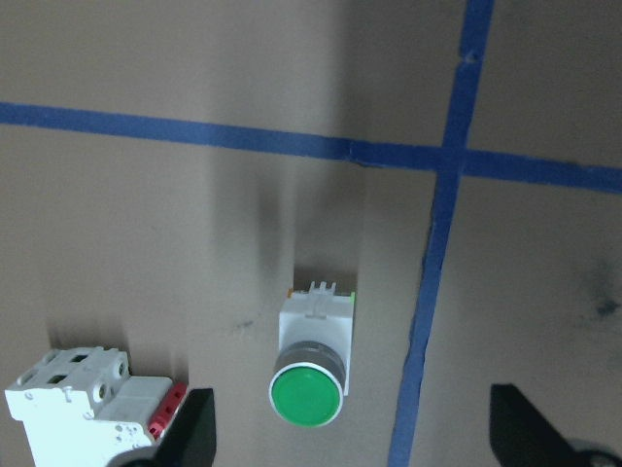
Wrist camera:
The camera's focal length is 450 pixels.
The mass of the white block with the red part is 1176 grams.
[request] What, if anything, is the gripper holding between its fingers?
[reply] The gripper is not holding anything between its fingers.
[request] The white breaker block at (83, 408) from pixel (68, 341), distance? Reply in plain English.
[reply] I get 4.7 centimeters.
[request] Pixel (126, 233) closer than 40 centimeters to the lens? Answer yes or no.
[reply] yes
[request] Along the viewing direction, how far away is the white breaker block at (83, 408)? Reply in plain English.
[reply] I'd say 20.6 centimeters.
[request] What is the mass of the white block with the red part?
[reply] 1176 grams
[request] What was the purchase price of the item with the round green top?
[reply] The price cannot be determined from the photo.
[request] camera to pixel (247, 168) longer than camera to the button at (311, 365)? Answer yes or no.
[reply] yes
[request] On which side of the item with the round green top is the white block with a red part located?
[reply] To its left
